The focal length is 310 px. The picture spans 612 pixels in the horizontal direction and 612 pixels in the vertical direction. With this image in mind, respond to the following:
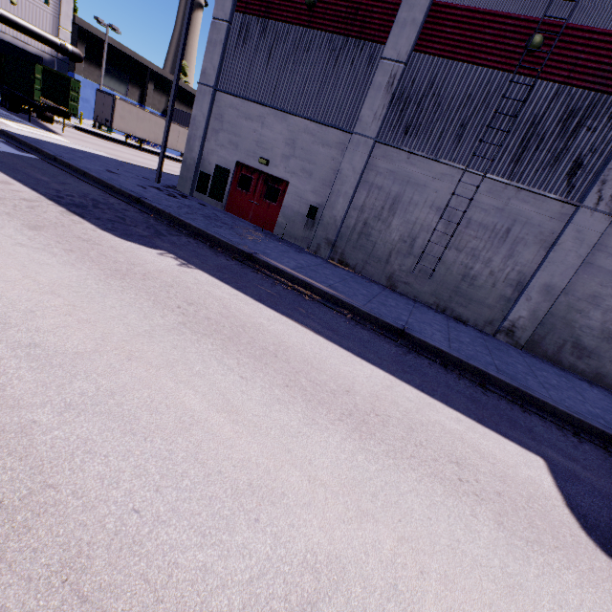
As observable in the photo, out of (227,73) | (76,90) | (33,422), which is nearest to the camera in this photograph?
(33,422)

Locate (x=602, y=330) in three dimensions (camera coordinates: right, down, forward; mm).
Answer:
(9794, 804, 10094)

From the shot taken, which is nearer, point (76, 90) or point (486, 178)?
point (486, 178)

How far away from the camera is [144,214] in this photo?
1016 centimetres

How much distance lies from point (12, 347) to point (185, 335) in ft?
6.26

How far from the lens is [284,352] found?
17.4ft

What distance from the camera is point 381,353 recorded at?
680cm

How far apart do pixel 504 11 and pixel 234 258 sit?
37.7 feet

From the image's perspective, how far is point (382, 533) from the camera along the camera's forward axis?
9.54ft

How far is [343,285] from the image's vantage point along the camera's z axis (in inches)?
397

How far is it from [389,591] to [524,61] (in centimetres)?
1379

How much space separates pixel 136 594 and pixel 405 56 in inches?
569

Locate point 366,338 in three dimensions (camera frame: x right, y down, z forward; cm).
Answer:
(144, 78, 726)

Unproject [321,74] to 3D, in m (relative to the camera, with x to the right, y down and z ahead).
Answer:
(0.62, -9.18, 12.12)

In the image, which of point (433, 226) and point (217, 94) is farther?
point (217, 94)

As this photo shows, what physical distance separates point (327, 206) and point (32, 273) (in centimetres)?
1023

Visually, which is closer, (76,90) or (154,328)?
(154,328)

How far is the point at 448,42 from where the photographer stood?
10.3 meters

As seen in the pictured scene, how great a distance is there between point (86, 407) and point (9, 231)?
16.1 feet

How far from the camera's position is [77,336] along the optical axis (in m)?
3.83

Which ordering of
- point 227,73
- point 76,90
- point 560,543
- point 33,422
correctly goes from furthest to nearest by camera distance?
point 76,90 > point 227,73 > point 560,543 > point 33,422

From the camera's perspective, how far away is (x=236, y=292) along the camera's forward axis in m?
6.98

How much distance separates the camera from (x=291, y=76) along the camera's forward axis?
1260 cm
